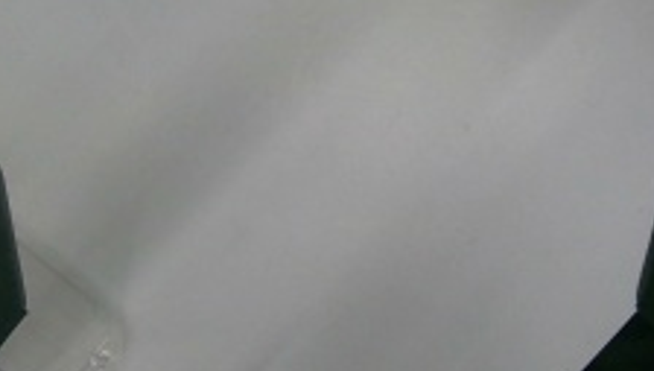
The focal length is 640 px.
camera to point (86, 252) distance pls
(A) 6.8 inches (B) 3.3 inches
(A)
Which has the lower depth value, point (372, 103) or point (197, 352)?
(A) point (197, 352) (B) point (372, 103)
(A)
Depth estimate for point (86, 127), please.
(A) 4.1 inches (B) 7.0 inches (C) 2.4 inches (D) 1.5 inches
(B)
